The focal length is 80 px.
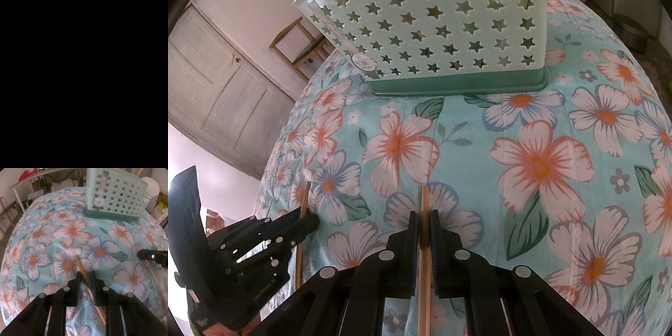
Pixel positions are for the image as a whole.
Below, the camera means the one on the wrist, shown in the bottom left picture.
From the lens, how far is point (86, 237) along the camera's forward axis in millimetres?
149

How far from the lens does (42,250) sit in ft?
0.437

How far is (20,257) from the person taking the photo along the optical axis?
122mm

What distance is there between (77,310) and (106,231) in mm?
154

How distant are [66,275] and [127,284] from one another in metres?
0.101

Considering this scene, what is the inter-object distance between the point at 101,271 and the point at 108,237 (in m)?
0.074

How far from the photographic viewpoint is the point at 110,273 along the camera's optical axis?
0.118 meters

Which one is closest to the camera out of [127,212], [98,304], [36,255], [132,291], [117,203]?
[98,304]

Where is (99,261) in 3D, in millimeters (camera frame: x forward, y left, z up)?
(127, -26, -16)

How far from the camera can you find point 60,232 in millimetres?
152

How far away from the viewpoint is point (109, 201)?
0.153 m

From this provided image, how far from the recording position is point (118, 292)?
10.3 centimetres

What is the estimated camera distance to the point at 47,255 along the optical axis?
0.129 m

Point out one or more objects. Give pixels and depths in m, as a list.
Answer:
- flowered tablecloth (32, 240): 0.139 m

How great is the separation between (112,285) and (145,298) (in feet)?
0.252

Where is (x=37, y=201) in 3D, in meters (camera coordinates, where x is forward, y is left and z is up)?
(0.283, 0.226, 0.249)

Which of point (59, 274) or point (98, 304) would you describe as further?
point (59, 274)

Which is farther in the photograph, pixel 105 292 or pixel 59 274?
pixel 59 274
